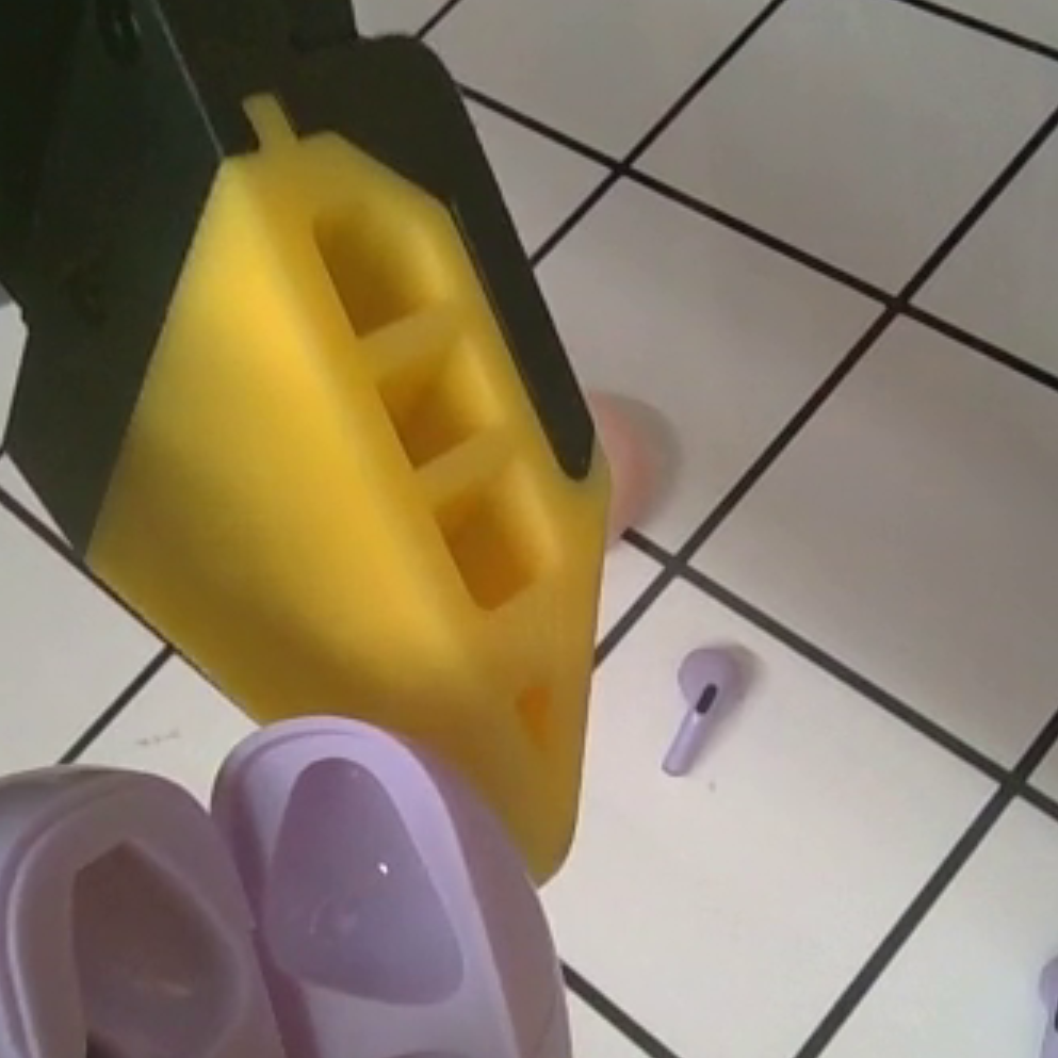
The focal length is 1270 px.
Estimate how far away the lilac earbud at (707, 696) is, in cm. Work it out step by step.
Real size ≈ 2.7 cm
Endpoints: (698, 753), (715, 649)
Size in the image = √((715 - 698)² + (753 - 649)²) = 105 px
Distance from the camera = focal length · real size / size in the image = 1270 · 2.7 / 105 = 32.7 cm
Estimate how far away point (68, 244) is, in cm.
11.3
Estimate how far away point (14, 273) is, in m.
0.118
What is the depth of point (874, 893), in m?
0.290
